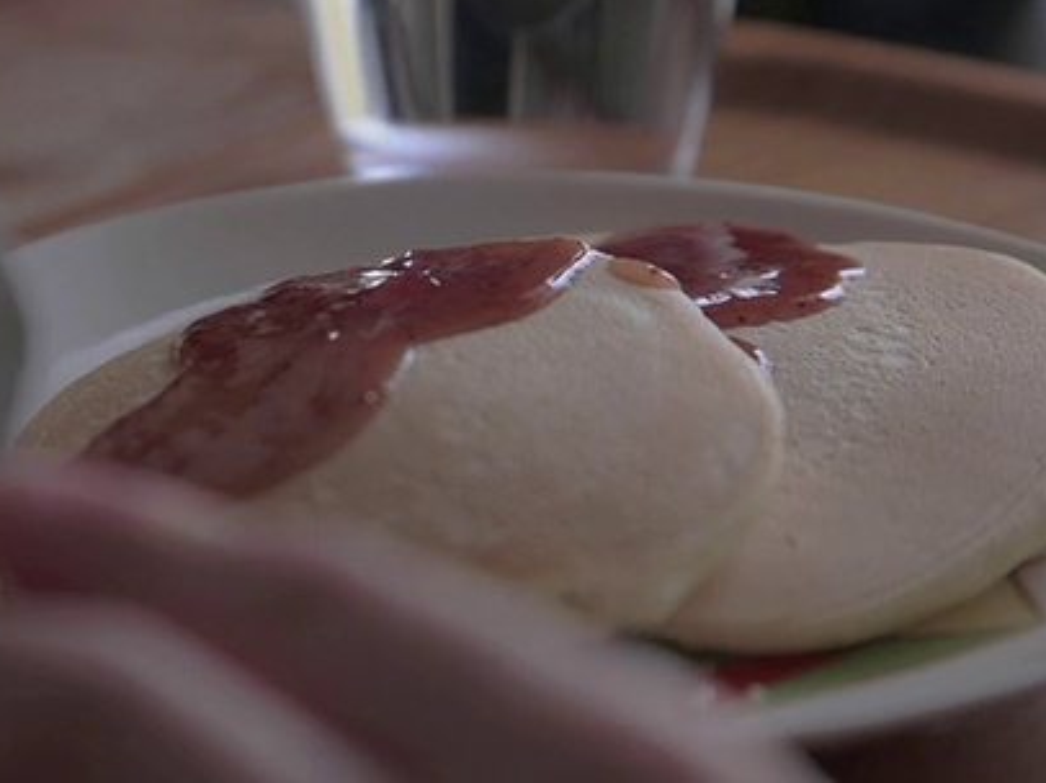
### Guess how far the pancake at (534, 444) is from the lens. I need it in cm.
43.1

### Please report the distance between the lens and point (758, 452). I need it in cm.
43.0

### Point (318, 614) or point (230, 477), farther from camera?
point (230, 477)

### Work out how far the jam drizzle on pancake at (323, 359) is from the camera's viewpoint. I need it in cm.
44.6

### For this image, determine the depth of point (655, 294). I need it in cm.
46.2

